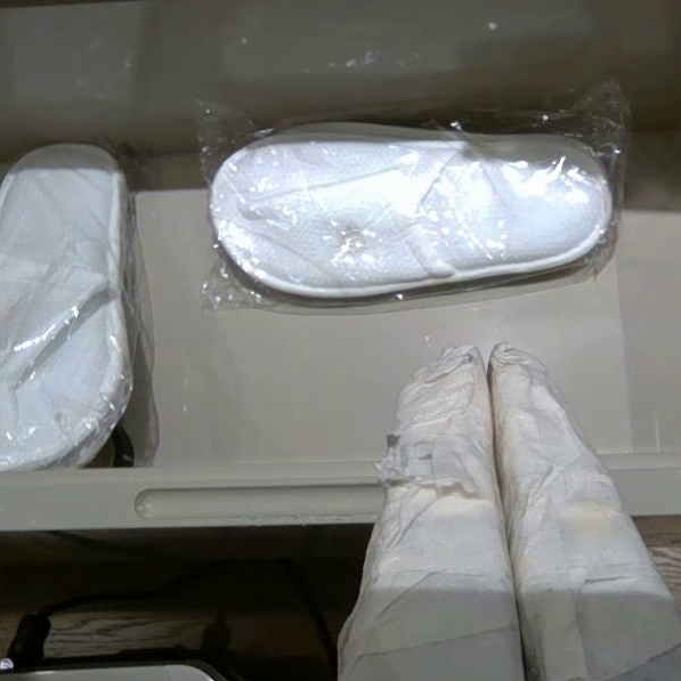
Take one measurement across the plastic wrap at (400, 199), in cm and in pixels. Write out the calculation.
True size ≈ 28.8 cm
Opposite edges: (210, 210), (621, 187)
Size in pixels = √((621 − 210)² + (210 − 187)²) = 412 px
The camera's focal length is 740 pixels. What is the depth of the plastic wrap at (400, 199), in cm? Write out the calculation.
Depth = focal length × true size ÷ size in pixels = 740 × 28.8 ÷ 412 = 51.7 cm
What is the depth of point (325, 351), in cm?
52.6
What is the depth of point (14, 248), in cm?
49.6
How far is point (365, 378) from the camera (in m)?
0.519
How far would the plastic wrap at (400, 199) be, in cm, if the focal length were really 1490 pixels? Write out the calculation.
Depth = focal length × true size ÷ size in pixels = 1490 × 28.8 ÷ 412 = 104.2 cm
